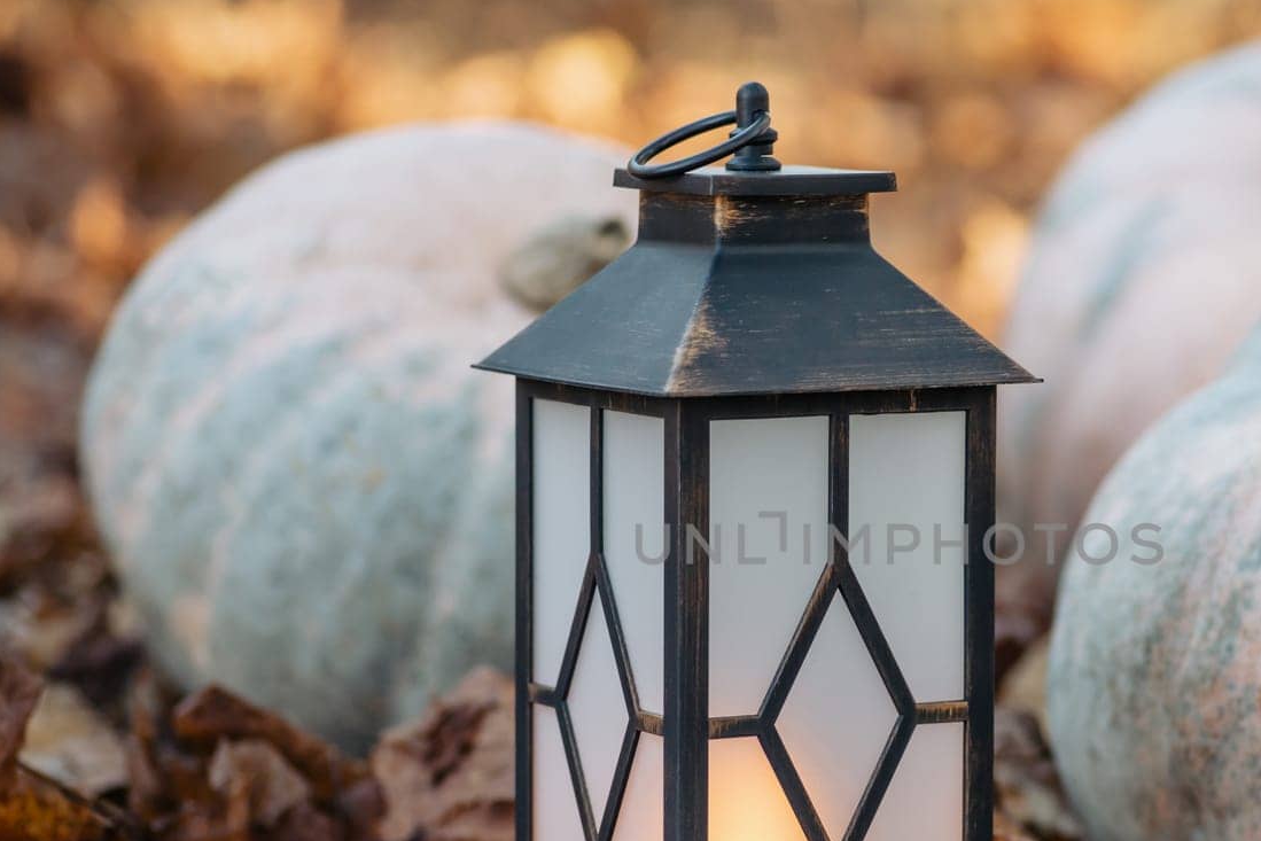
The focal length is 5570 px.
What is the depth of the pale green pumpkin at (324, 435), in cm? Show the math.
Opposite edges: (364, 132), (364, 750)
Physical size ≈ 22.4 cm
Apparent size = 750 − 132 = 618 px
Distance from the camera = focal length × physical size / apparent size = 5570 × 22.4 / 618 = 201.9 cm
